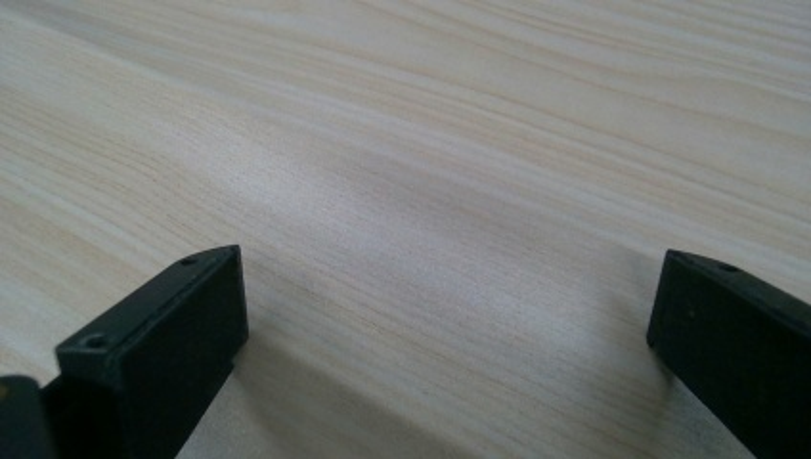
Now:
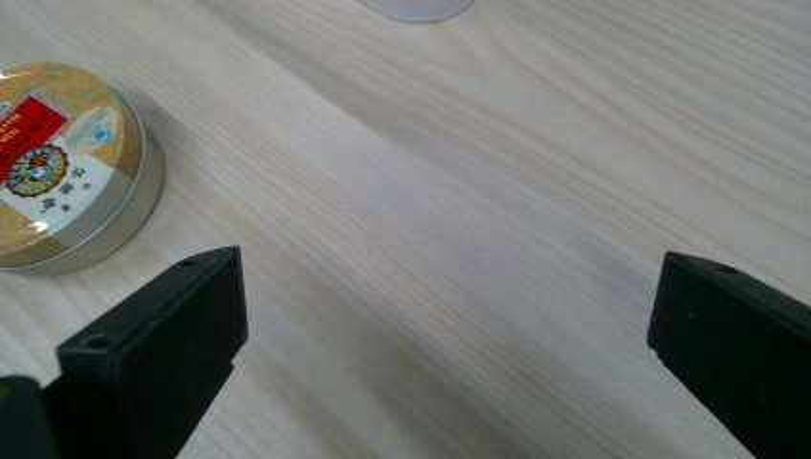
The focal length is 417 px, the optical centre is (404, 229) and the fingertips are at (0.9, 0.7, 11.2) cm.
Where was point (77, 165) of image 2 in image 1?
out of view
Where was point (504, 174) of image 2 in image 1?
[325, 96]
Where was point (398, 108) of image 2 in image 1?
[201, 52]
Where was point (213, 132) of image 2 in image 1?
out of view
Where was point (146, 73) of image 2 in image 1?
out of view
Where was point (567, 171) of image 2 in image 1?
[397, 81]
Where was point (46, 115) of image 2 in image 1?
out of view
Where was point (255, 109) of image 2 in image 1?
[23, 78]
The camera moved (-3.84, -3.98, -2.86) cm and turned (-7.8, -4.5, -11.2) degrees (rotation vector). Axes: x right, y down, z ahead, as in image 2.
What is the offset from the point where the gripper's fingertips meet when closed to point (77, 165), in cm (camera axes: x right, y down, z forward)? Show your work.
Same point in image 1: out of view, so can't triangulate
Depth: about 12.7 cm
Right of the camera = (x - centre x) * depth / focal length = (77 - 404) * 12.7 / 417 = -10.0 cm
Down from the camera = (y - centre y) * depth / focal length = (165 - 229) * 12.7 / 417 = -1.9 cm
From the fingertips = (right, down, depth) - fingertips = (-10.0, -1.9, 12.7) - (0.9, 0.7, 11.2) = (-10.9, -2.6, 1.5) cm
Between the fingers? no
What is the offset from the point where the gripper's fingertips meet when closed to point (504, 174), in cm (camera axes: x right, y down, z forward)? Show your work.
Same point in image 1: (325, 96)
Lens distortion: small
Without the rotation = (325, 96) rotated by (7.8, 4.5, 11.2) degrees = (389, 22)
Shift in y = 22 - 174 = -152 px
Pixels from centre = 22 - 229 = -207 px
Depth = (focal length * move down - pixels from centre * move ahead) / shift = (417 * (-3.98) - (-207) * (-2.86)) / (-152) = (-1659.66 - 592.02) / (-152) = -2251.68 / (-152) = 14.8 cm
Right of the camera = (x - centre x) * depth / focal length = (504 - 404) * 14.8 / 417 = 3.5 cm
Down from the camera = (y - centre y) * depth / focal length = (174 - 229) * 14.8 / 417 = -2.0 cm
From the fingertips = (right, down, depth) - fingertips = (3.5, -2.0, 14.8) - (0.9, 0.7, 11.2) = (2.6, -2.7, 3.6) cm
Between the fingers? no
